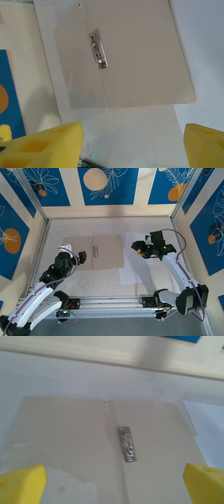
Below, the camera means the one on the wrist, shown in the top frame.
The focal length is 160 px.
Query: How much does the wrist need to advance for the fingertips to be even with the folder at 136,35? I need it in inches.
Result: 9.9
